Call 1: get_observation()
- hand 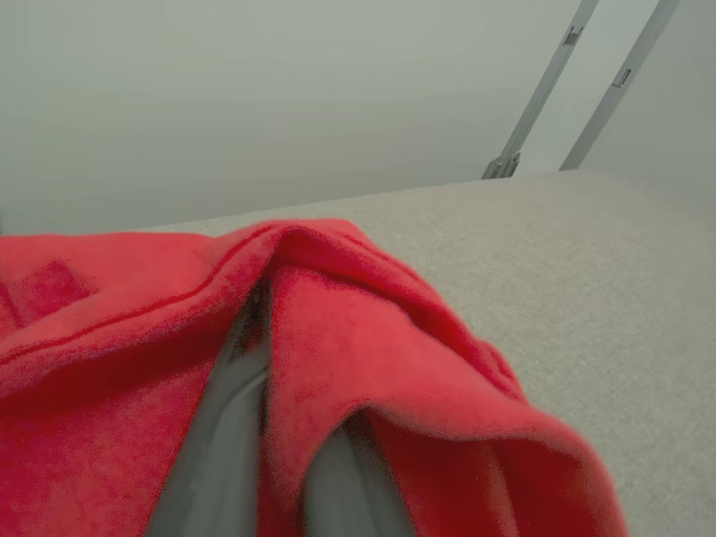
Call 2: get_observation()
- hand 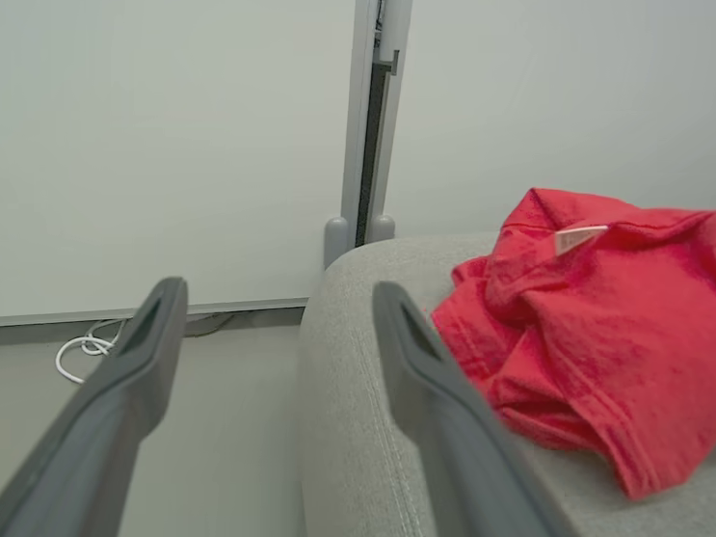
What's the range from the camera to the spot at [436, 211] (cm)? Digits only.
82.0
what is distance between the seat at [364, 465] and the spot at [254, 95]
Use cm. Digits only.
52.6
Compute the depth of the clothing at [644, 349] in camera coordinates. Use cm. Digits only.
24.6
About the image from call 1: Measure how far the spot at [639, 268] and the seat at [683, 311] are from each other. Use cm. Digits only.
5.9
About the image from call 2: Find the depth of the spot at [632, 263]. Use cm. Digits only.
29.3
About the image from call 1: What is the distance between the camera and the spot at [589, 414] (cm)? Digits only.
26.5
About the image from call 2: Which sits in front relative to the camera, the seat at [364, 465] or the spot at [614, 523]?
spot at [614, 523]
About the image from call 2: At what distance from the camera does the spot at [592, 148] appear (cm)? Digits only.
81.2
